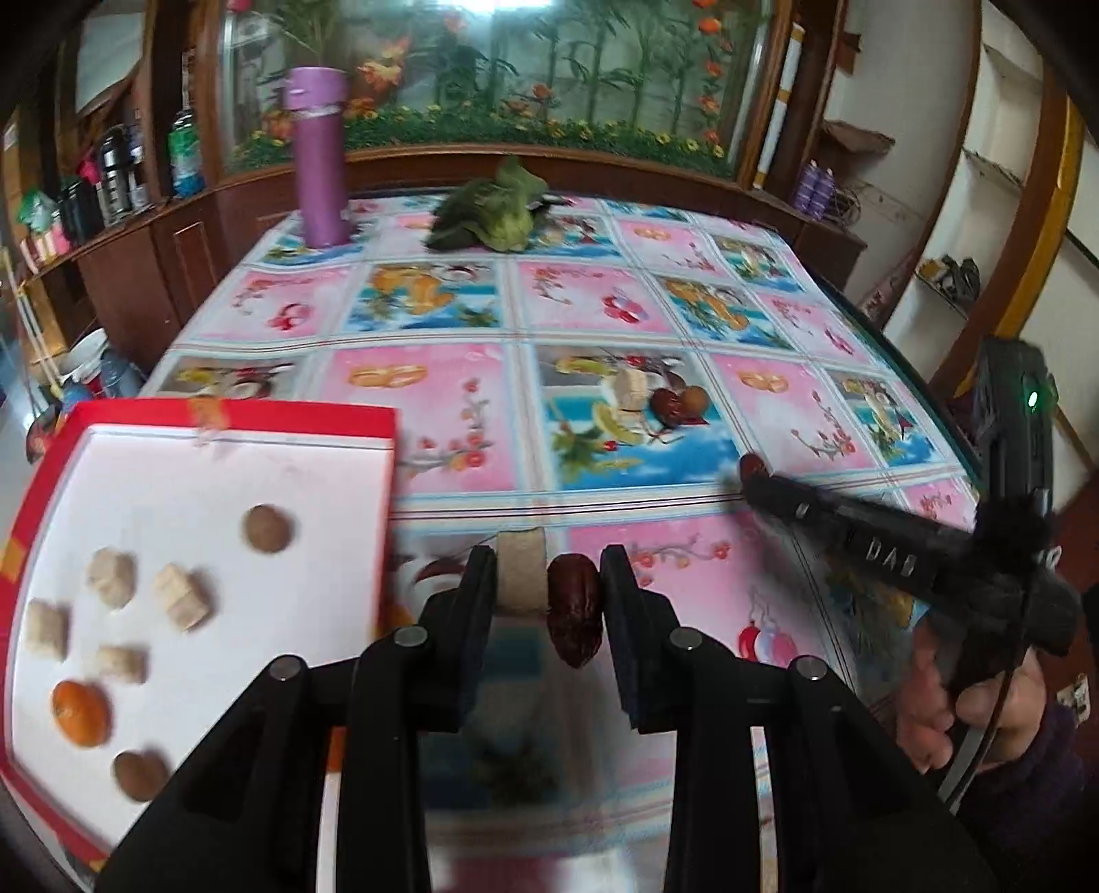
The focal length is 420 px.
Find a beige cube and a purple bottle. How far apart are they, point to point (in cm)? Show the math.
Beige cube: pixel (521, 575), depth ≈ 10.4 cm
Purple bottle: pixel (319, 159), depth ≈ 31.6 cm
Difference in the image plane ≈ 41.1 cm
Depth difference = 31.6 - 10.4 = 21.2 cm
Straight-line distance = √(difference in the image plane² + depth difference²) = √(41.1² + 21.2²) = 46.2 cm
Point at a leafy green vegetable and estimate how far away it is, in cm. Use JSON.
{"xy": [497, 213], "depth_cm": 36.1}
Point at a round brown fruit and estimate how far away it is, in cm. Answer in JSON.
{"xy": [692, 402], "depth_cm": 25.5}
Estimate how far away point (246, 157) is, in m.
0.802
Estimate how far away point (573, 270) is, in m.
0.389
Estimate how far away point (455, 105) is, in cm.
91.4
